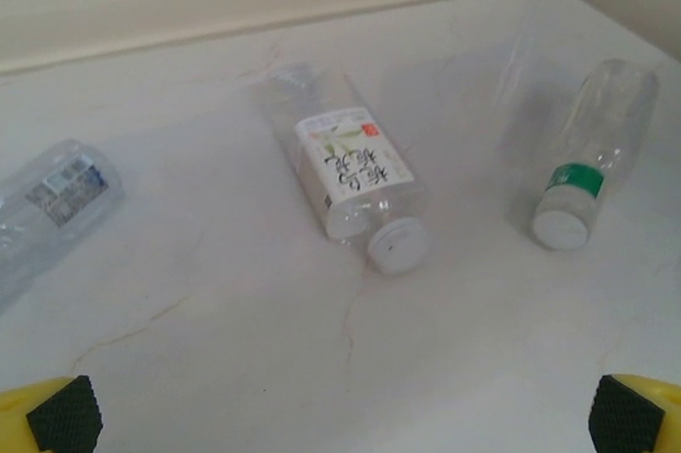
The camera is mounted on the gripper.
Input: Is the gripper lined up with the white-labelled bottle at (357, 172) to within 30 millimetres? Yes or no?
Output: no
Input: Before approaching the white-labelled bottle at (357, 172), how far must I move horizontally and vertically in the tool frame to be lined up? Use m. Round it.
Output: It's 0.01 metres right and 0.05 metres down in the gripper's frame.
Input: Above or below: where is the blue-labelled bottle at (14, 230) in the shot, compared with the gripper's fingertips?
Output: The blue-labelled bottle at (14, 230) appears above the gripper's fingertips in the shot.
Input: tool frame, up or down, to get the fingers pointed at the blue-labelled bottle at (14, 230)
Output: In gripper coordinates, the vertical direction toward the blue-labelled bottle at (14, 230) is down.
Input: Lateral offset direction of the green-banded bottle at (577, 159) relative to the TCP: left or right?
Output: Right!
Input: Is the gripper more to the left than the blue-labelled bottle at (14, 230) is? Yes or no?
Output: no
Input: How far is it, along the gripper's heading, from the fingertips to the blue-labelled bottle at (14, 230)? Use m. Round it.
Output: 0.18 metres ahead.
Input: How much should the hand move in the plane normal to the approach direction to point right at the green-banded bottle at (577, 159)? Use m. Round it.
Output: The in-plane displacement from the gripper axis to the green-banded bottle at (577, 159) amounts to 0.18 metres right and 0.05 metres down.
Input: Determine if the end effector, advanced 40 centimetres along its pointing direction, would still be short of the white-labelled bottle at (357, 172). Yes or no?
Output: no
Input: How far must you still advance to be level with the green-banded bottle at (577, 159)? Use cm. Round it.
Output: 29 centimetres forward.
